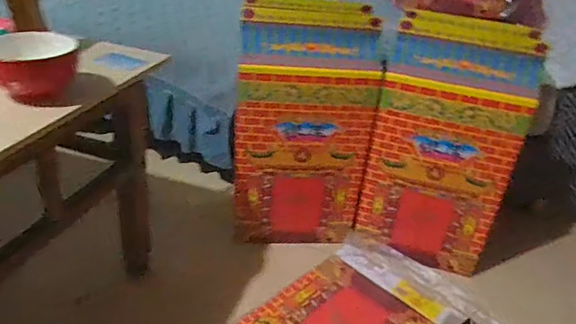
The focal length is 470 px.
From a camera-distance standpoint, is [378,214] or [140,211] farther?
[378,214]

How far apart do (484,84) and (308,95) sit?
1.221ft

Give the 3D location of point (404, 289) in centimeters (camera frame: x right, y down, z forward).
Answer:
(27.8, 30.4, 112.5)

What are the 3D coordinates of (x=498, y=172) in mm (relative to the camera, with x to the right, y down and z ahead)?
(474, 24, 1056)

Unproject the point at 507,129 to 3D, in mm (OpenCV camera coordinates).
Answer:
(465, -68, 996)

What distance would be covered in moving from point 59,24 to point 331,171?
964 millimetres

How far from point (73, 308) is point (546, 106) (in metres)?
1.295

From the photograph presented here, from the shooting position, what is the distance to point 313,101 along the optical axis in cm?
104.6

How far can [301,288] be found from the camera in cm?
113.7

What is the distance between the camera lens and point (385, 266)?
1.206m

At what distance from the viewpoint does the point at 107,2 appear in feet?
4.956

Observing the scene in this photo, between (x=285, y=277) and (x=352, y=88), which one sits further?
(x=285, y=277)

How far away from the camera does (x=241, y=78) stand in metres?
1.014

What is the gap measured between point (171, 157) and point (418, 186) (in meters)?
0.872

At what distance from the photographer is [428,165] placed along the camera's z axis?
1.099 m

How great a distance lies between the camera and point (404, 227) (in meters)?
1.203

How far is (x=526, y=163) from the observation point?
147.8 centimetres

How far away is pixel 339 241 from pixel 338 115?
37.5 cm

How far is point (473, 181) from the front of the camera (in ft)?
3.553

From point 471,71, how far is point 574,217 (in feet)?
2.563

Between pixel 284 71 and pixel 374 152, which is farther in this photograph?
pixel 374 152
